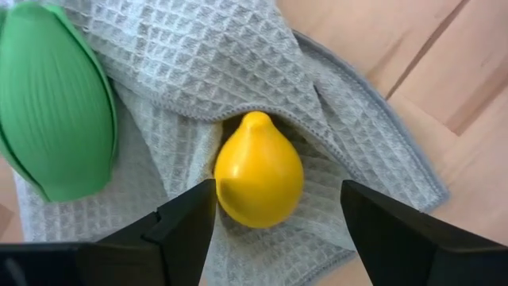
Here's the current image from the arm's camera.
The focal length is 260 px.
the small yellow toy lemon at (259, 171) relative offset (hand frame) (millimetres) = left by 9, up by 4, forward by 10
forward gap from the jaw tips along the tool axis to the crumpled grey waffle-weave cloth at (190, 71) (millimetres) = 24
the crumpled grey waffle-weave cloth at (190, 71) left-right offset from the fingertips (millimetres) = left by 40
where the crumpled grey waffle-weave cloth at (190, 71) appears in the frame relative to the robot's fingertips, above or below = above
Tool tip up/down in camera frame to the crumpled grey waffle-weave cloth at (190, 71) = up
